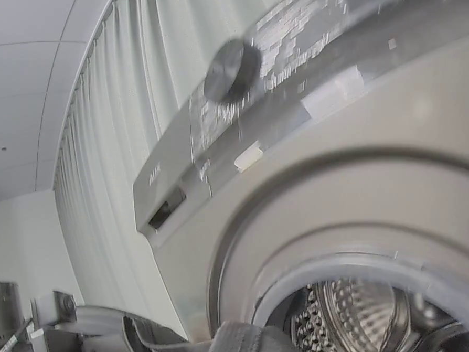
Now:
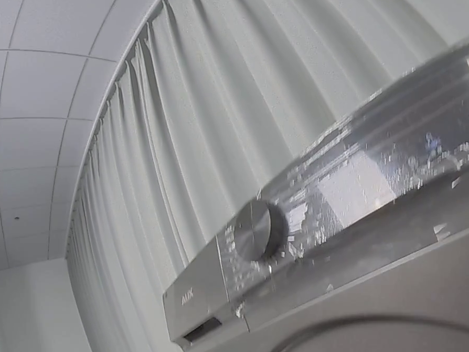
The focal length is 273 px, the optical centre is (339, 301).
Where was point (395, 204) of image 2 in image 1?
[381, 16]
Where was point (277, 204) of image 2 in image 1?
[253, 44]
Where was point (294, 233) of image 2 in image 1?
[266, 66]
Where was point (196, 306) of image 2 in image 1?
[162, 182]
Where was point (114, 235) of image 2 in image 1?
[103, 158]
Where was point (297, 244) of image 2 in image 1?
[270, 76]
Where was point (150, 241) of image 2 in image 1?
[138, 160]
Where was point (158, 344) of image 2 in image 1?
[143, 269]
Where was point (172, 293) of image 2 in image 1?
[142, 175]
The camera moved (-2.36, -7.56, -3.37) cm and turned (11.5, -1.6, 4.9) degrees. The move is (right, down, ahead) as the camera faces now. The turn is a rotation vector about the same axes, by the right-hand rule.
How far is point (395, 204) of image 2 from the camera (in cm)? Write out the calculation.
Match in image 1: (381, 16)
Lens distortion: too large to triangulate
Depth ≈ 17.4 cm
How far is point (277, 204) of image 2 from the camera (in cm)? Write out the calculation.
Match in image 1: (253, 44)
Lens distortion: too large to triangulate
Depth ≈ 23.4 cm
